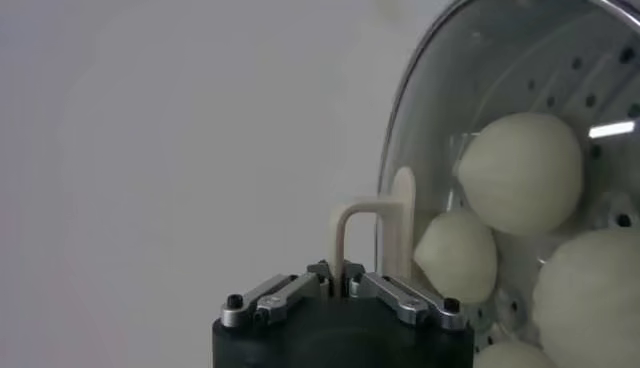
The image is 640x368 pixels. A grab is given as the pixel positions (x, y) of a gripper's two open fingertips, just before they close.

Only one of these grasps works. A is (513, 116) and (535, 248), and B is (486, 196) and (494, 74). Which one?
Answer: A

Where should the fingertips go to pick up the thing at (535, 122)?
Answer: [[523, 243], [527, 106]]

